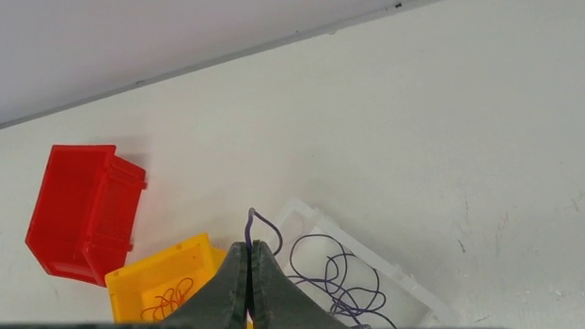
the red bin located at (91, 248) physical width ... 5 inches
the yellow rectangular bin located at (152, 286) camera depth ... 20 inches
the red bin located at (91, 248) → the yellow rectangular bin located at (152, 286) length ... 3 inches
